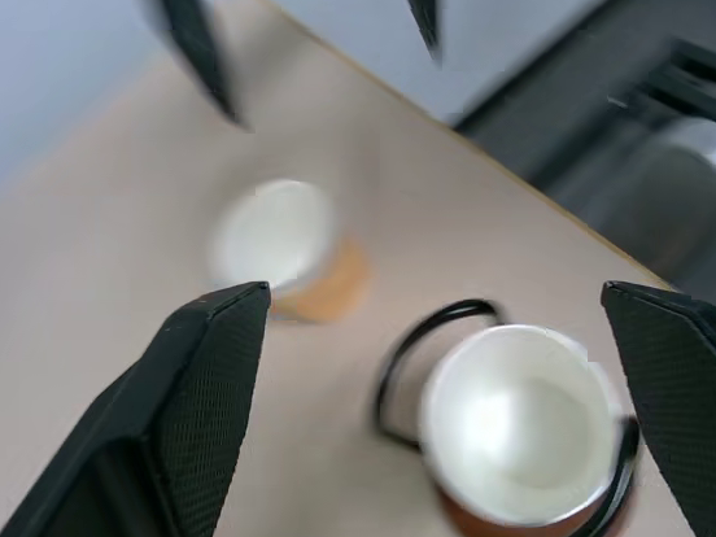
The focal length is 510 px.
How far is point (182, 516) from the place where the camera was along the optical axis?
0.066m

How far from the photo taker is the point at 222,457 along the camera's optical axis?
0.257 feet

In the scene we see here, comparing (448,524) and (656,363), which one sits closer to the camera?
(656,363)

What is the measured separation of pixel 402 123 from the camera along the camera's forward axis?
396 mm

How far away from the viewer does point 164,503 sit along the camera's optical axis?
2.49 inches

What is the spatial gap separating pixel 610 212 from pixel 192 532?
470 millimetres

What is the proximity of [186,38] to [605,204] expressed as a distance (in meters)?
0.398

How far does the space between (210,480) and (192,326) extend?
0.073 ft

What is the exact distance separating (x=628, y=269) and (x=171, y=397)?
0.288 m

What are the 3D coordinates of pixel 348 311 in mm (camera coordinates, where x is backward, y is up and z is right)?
(-339, -29, -6)

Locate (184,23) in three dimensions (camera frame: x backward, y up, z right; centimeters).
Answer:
(-18.1, 8.7, -6.1)

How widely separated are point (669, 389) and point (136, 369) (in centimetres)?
7.9

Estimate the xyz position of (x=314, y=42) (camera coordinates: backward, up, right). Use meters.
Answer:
(-0.472, 0.211, -0.040)

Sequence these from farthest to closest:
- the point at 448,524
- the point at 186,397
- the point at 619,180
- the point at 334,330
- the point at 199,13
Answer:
the point at 619,180 → the point at 334,330 → the point at 448,524 → the point at 199,13 → the point at 186,397

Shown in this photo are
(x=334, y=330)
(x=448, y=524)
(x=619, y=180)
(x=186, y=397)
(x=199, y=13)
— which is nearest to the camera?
(x=186, y=397)

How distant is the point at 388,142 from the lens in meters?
0.393

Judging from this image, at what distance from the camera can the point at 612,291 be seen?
100 millimetres

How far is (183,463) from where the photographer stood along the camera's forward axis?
6.6cm

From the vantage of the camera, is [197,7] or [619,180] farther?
[619,180]

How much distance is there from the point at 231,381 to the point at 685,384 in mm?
70

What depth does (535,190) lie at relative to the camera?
0.335 metres

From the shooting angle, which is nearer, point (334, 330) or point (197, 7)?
point (197, 7)

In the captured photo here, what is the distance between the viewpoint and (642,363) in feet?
0.288
